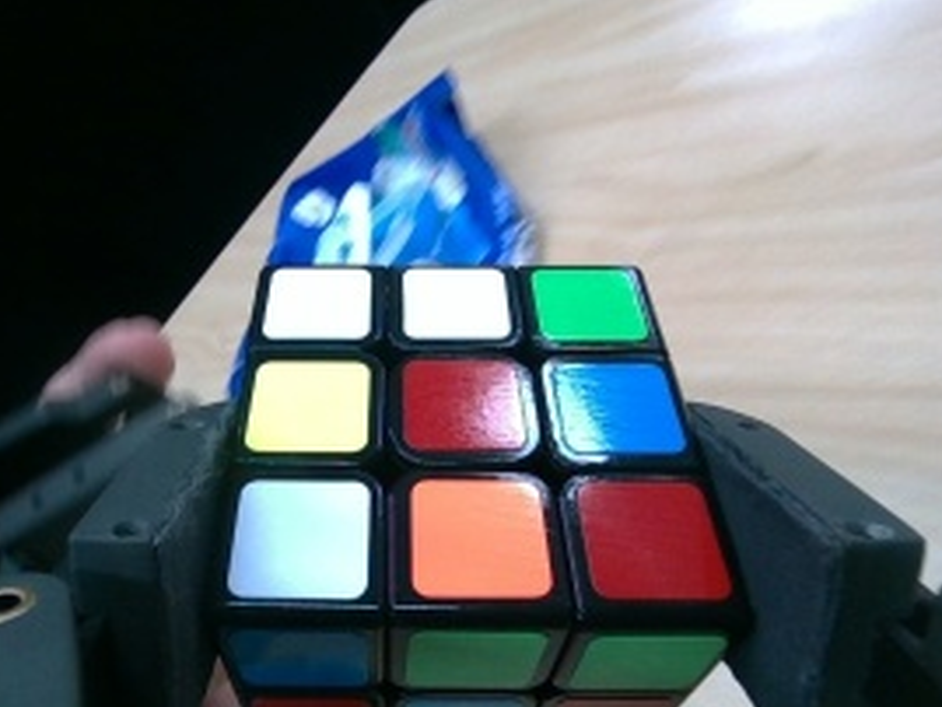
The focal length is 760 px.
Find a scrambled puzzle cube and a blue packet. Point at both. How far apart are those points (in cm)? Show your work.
Scrambled puzzle cube: at (481, 603), depth ≈ 7.5 cm
Blue packet: at (404, 204), depth ≈ 33.9 cm
Gap across the image ≈ 11.1 cm
Depth gap = 33.9 - 7.5 = 26.4 cm
Total distance = √(gap across the image² + depth gap²) = √(11.1² + 26.4²) = 28.6 cm
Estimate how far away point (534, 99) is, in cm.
40.5
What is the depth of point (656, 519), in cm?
8.4
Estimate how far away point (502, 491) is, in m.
0.086
